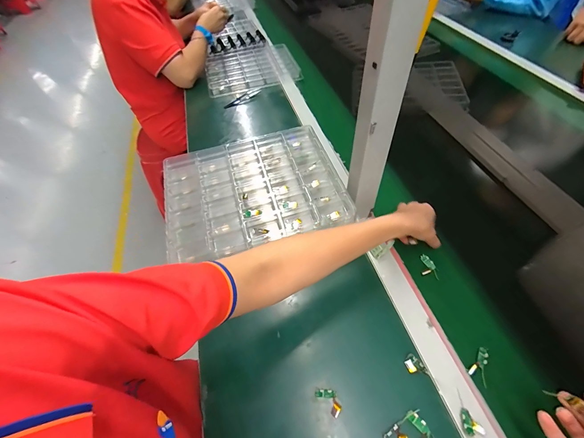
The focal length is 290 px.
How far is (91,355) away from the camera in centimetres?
19.8

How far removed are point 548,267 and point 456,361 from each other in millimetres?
192

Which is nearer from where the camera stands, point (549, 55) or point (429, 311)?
point (429, 311)

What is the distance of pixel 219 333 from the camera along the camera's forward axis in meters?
0.434

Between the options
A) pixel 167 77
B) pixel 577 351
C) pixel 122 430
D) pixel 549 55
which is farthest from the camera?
pixel 549 55

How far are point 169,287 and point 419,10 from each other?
0.358 meters

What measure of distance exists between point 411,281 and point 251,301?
28.2 cm

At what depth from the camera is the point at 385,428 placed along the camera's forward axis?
34.1cm

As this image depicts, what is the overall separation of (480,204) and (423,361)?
2.221 ft

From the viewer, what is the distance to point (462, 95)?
2.432 ft

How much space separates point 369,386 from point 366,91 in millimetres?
385

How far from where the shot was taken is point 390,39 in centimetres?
30.2

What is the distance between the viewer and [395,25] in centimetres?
29.2

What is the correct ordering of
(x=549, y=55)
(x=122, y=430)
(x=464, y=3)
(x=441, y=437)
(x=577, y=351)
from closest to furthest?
(x=122, y=430)
(x=441, y=437)
(x=577, y=351)
(x=549, y=55)
(x=464, y=3)

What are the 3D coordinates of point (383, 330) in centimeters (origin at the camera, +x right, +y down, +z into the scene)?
(13.5, 16.4, 41.9)

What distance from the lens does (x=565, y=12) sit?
1101 mm

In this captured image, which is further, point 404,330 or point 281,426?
point 404,330

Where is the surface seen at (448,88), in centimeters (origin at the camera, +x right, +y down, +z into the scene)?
(41.9, -34.9, 76.3)

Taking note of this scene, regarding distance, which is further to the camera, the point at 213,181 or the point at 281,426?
the point at 213,181

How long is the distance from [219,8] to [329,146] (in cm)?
67.8

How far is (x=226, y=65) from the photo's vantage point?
37.20 inches

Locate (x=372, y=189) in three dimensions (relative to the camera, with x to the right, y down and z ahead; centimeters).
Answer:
(13.8, -5.0, 49.0)

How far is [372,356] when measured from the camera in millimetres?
399
